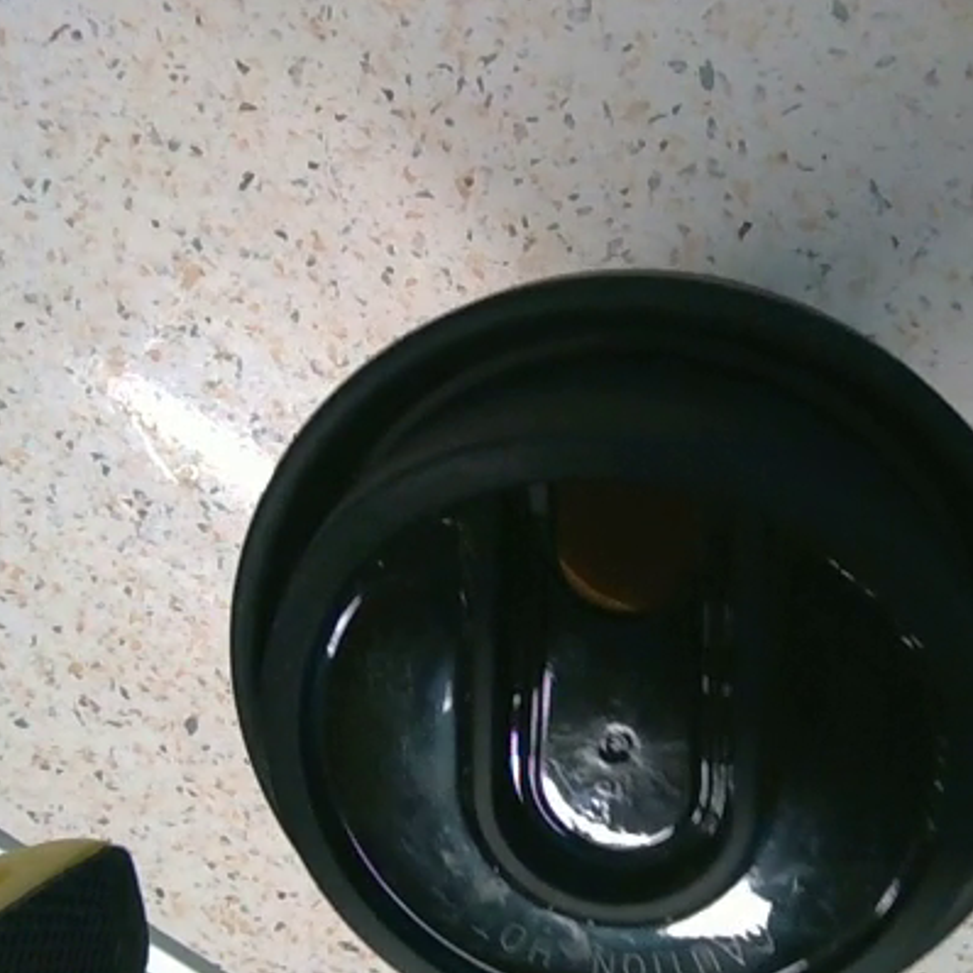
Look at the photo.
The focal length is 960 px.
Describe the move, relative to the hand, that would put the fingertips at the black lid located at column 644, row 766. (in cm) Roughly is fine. Right 0 cm / up 1 cm / forward 0 cm
